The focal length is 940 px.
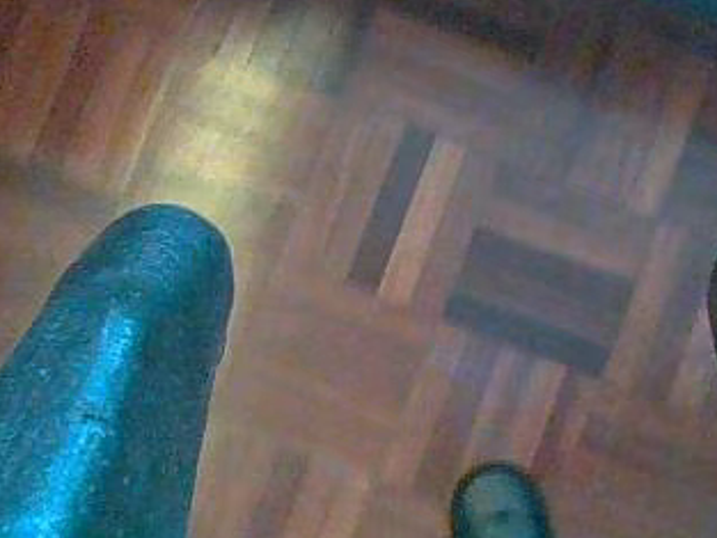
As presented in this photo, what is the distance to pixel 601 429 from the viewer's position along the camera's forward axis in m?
0.676

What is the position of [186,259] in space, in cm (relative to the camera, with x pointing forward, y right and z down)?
(9.0, -1.6, -0.1)

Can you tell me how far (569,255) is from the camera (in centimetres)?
68.3

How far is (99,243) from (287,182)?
1.986 ft

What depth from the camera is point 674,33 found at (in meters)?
0.680

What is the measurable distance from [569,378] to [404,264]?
14.7 cm

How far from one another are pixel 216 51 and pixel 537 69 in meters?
0.242

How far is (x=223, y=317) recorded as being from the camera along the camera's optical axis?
0.102m

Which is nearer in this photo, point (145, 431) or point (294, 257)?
point (145, 431)

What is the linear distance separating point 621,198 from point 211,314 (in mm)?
627

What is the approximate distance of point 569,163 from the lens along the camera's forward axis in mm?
685

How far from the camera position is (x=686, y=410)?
0.673m

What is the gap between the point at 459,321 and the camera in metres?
0.686

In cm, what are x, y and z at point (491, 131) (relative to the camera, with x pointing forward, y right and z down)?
(68.9, 9.9, -10.2)

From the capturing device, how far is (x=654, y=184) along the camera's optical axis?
0.680 meters

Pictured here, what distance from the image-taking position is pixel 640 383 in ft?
2.217

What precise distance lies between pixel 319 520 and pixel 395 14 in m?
0.379

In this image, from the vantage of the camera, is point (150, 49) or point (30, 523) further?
point (150, 49)

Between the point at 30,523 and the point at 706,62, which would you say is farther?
the point at 706,62

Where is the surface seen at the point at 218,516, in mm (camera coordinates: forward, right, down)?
(696, -101, 180)

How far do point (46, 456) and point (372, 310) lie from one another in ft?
2.070
